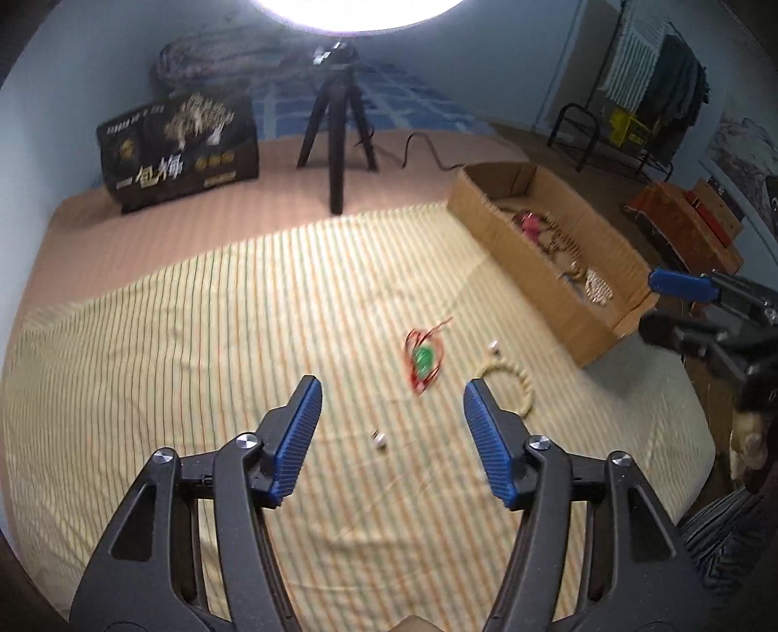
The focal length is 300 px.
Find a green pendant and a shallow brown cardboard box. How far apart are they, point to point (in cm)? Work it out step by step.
Green pendant: pixel (422, 356), depth ~ 24.0 cm
Shallow brown cardboard box: pixel (587, 327), depth ~ 22.7 cm
Gap in the image plane ~ 15.2 cm
Depth gap = 24.0 - 22.7 = 1.3 cm
Straight-line distance = sqrt(gap in the image plane**2 + depth gap**2) = sqrt(15.2**2 + 1.3**2) = 15.3 cm
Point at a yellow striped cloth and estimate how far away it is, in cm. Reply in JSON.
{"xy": [182, 359], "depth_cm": 20.7}
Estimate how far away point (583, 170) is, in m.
1.48
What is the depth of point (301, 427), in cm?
8.8
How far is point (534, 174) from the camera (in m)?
0.38
